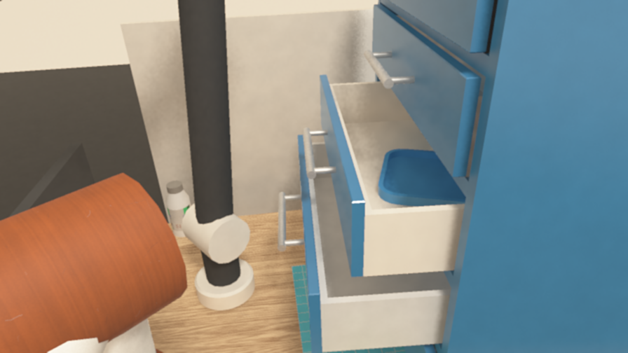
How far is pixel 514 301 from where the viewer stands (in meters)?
0.422

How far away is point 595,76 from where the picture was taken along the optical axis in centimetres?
31.3

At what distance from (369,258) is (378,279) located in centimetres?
16.8

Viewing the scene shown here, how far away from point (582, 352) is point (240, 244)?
1.507ft

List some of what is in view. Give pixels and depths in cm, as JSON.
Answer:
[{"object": "bottle", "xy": [176, 206], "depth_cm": 83.8}]

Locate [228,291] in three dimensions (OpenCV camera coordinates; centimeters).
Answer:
(-13.5, 18.3, 68.7)

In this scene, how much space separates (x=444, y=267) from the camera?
42.9cm

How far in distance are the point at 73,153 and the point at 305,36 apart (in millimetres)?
494

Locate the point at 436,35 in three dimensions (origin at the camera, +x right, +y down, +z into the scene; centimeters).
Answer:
(12.2, -14.0, 43.0)

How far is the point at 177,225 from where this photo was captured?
2.825ft

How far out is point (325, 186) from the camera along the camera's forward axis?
78.3cm

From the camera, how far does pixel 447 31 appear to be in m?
0.366

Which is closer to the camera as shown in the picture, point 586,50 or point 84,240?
point 84,240

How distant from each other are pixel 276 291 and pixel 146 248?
48.2cm

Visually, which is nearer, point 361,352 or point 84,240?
point 84,240

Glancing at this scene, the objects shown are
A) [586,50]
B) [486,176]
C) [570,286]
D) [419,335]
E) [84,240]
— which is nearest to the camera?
[84,240]

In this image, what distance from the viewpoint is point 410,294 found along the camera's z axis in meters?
0.450

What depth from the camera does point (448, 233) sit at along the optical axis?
408mm
